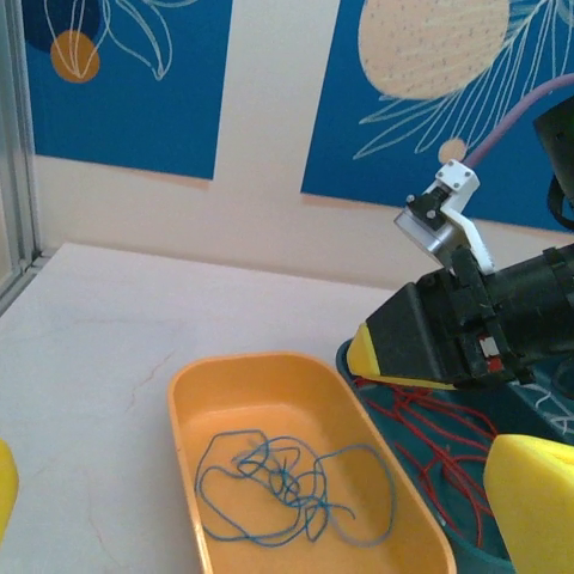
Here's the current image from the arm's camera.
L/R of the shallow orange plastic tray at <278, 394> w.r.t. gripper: Right
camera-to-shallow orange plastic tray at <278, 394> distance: 46.7 centimetres
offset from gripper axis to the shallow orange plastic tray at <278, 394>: 3.2 centimetres to the right, then 22.6 centimetres down
